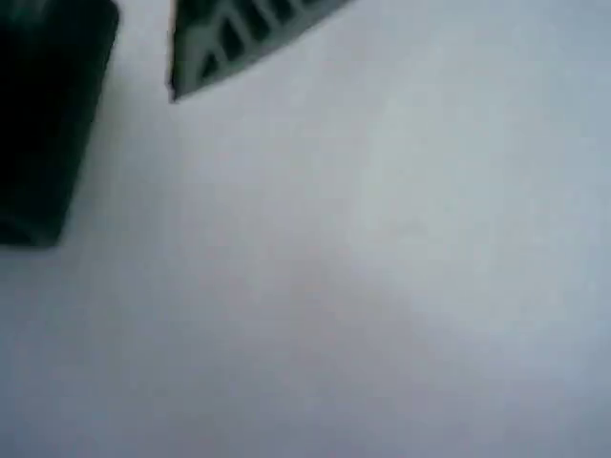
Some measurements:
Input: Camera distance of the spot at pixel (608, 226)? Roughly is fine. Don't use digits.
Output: six inches
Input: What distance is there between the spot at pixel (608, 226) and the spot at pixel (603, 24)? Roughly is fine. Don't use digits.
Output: three inches
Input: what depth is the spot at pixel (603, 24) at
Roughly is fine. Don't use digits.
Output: six inches
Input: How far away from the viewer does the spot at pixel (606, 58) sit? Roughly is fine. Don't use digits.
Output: six inches
